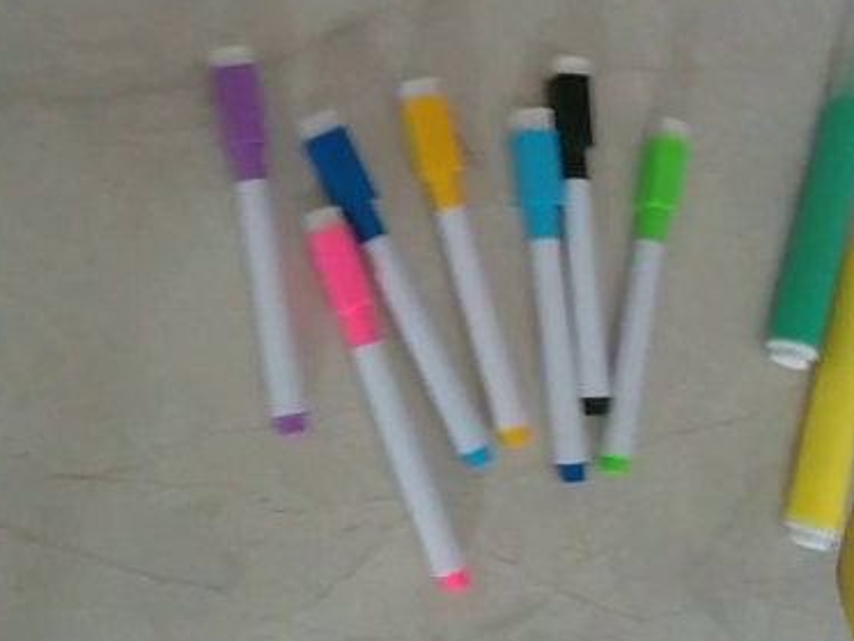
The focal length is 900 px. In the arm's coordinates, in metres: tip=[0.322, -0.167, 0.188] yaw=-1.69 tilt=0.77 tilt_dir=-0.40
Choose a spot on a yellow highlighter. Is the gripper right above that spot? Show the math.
Yellow highlighter: pixel (841, 375)
Going straight down, the gripper lands at: (241, 488)
Error right in the picture ~ 0.188 m
Error up in the picture ~ 0.032 m
Picture right, in the arm's axes = (cos(yaw), sin(yaw)) = (cos(-1.69), sin(-1.69)) = (-0.119, -0.993)
Picture up, in the arm's axes = (-sin(yaw), cos(yaw)) = (0.993, -0.119)
Move = error right * picture right + error up * picture up = 0.188 * (-0.119, -0.993) + 0.032 * (0.993, -0.119) = (0.009, -0.190) m
Target = tip + move = (0.322, -0.167) + (0.009, -0.190) = (0.331, -0.357) m
Length of the move = sqrt(0.009**2 + (-0.190)**2) = 0.190 m
Lined up (within 0.02 m)? 0.190 >= 0.02, so no
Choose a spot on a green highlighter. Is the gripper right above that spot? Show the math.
Green highlighter: pixel (832, 184)
Going straight down, the gripper lands at: (241, 488)
Error right in the picture ~ 0.192 m
Error up in the picture ~ 0.096 m
Picture right, in the arm's axes = (cos(yaw), sin(yaw)) = (cos(-1.69), sin(-1.69)) = (-0.119, -0.993)
Picture up, in the arm's axes = (-sin(yaw), cos(yaw)) = (0.993, -0.119)
Move = error right * picture right + error up * picture up = 0.192 * (-0.119, -0.993) + 0.096 * (0.993, -0.119) = (0.072, -0.202) m
Target = tip + move = (0.322, -0.167) + (0.072, -0.202) = (0.394, -0.369) m
Length of the move = sqrt(0.072**2 + (-0.202)**2) = 0.214 m
Lined up (within 0.02 m)? 0.214 >= 0.02, so no
